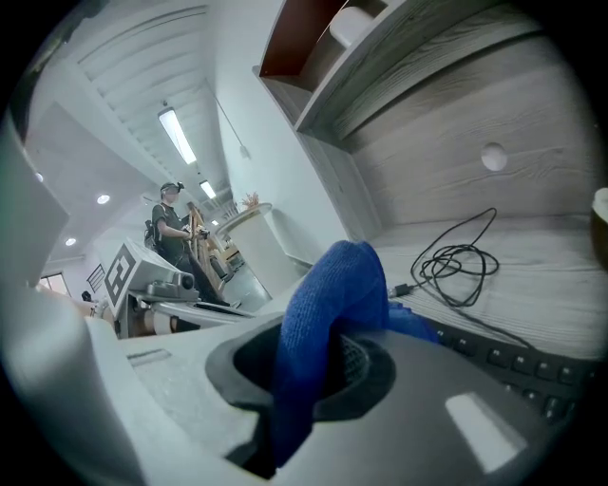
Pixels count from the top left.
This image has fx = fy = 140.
the point at (317, 236) range from camera: 94.9 cm
the point at (183, 199) depth (from camera): 296.1 cm
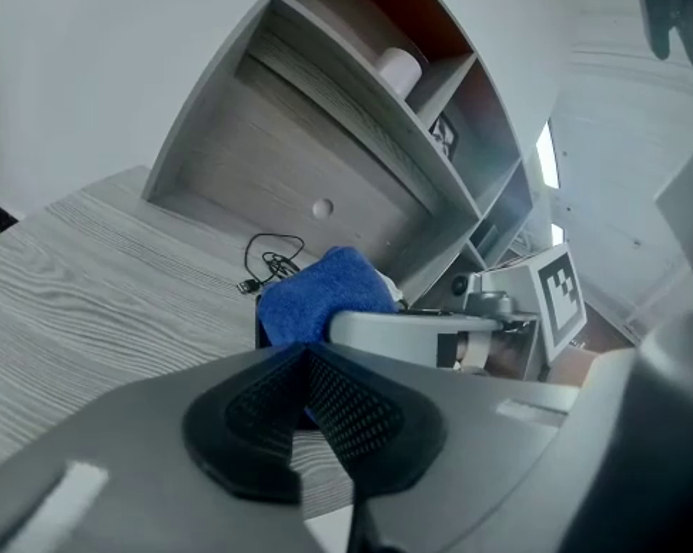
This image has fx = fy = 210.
the point at (280, 210) range from camera: 43.4 cm
the point at (442, 217) depth (from camera): 60.1 cm
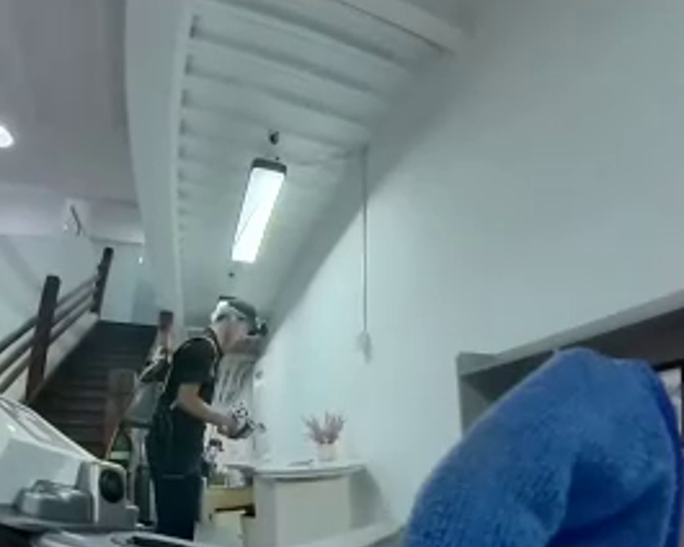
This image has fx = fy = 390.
the point at (365, 68) range from camera: 200.5 cm
the point at (264, 470) depth (from camera): 130.8 cm
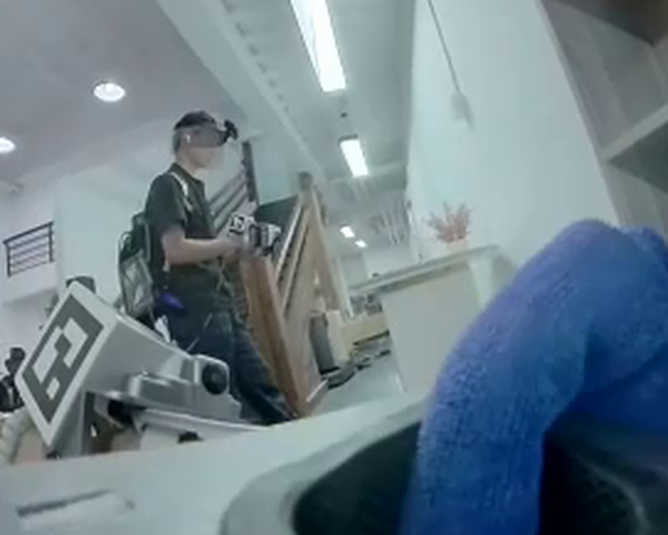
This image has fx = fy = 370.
the point at (647, 208) range from camera: 26.5 cm
the point at (610, 62) depth (from camera): 28.1 cm
